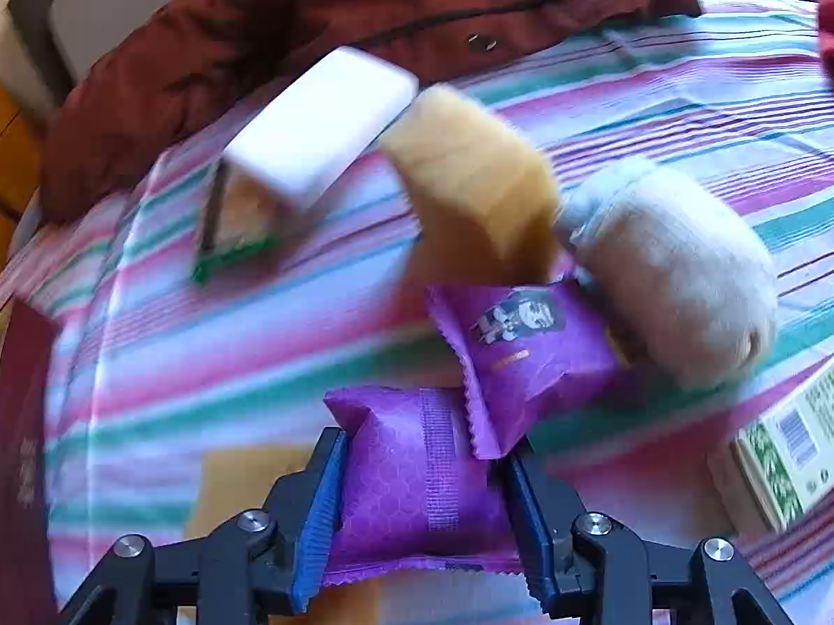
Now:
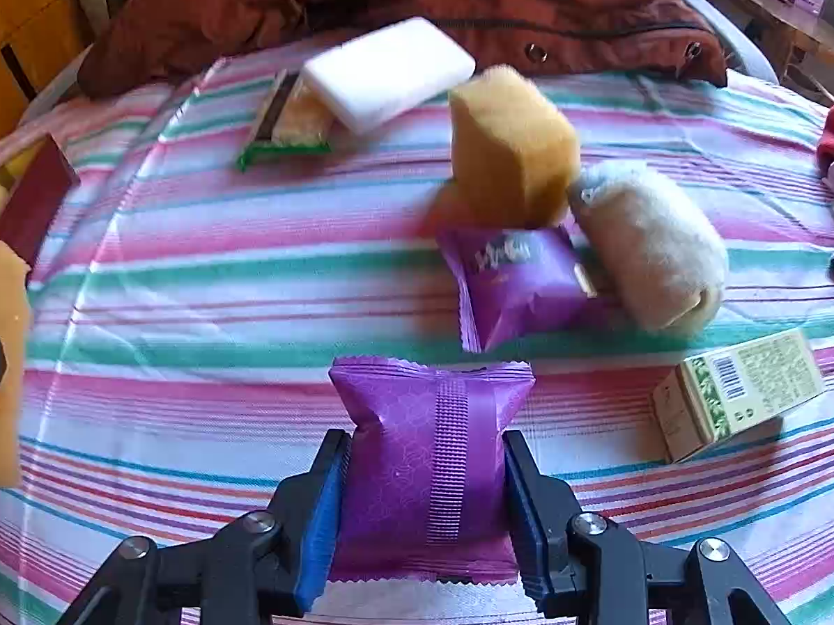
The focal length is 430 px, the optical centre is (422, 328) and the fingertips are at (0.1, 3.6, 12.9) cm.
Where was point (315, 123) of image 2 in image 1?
[257, 213]
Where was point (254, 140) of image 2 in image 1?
[201, 251]
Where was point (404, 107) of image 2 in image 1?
[348, 161]
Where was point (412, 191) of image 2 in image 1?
[380, 265]
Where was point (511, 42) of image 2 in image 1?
[449, 40]
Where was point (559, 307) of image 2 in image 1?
[591, 381]
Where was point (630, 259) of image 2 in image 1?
[654, 312]
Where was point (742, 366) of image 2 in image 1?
[811, 415]
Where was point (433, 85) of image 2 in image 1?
[373, 124]
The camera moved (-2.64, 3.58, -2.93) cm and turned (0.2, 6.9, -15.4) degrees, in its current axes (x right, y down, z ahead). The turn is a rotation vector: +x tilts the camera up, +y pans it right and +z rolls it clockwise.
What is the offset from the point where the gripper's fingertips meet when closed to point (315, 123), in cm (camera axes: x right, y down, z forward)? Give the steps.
Same point in image 1: (257, 213)
Lens distortion: significant, but it mostly cancels in the depth
Without the rotation = (257, 213) rotated by (-0.2, -6.9, 15.4) degrees = (234, 160)
Shift in x = 234 − 315 = -81 px
Pixels from centre = 234 − 422 = -188 px
Depth = (focal length × move right − pixels from centre × move ahead) ÷ shift = (430 × (-2.64) − (-188) × (-2.93)) ÷ (-81) = (-1135.2 − 550.84) ÷ (-81) = -1686.04 ÷ (-81) = 20.8 cm
Right of the camera ≈ -5.8 cm
Down from the camera ≈ -11.1 cm
Offset = (right, down, depth) − fingertips = (-5.8, -11.1, 20.8) − (0.1, 3.6, 12.9) = (-5.9, -14.7, 7.9) cm
Would the fingertips close on that exact spot? no
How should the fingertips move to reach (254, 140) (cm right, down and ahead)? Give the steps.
Same point in image 1: (201, 251)
Lens distortion: significant, but it mostly cancels in the depth
Without the rotation = (201, 251) rotated by (-0.2, -6.9, 15.4) degrees = (163, 180)
Shift in x = 163 − 254 = -91 px
Pixels from centre = 163 − 422 = -259 px
Depth = (focal length × move right − pixels from centre × move ahead) ÷ shift = (430 × (-2.64) − (-259) × (-2.93)) ÷ (-91) = (-1135.2 − 758.87) ÷ (-91) = -1894.07 ÷ (-91) = 20.8 cm
Right of the camera ≈ -9.3 cm
Down from the camera ≈ -10.4 cm
Offset = (right, down, depth) − fingertips = (-9.3, -10.4, 20.8) − (0.1, 3.6, 12.9) = (-9.4, -14.0, 7.9) cm
Would the fingertips close on that exact spot? no
